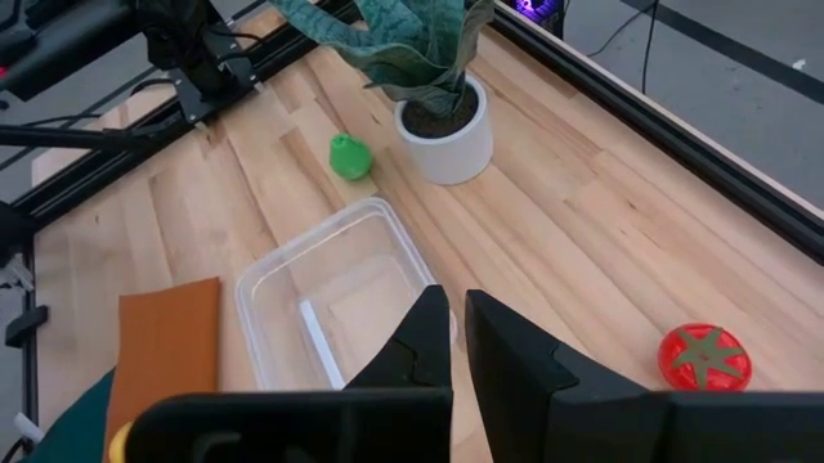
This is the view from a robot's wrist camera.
> In the camera's view, which direction should the gripper travel to reach the red tomato at [704, 364], left or right?
Right
> To help someone find the red tomato at [704, 364], should I tell them to look right of the potted plant at [413, 52] in the image?
Yes
> For a loop over y counting down from height-1 in top-left-origin pixel coordinates, which is reached first, the red tomato at [704, 364] or the potted plant at [413, 52]?
The red tomato
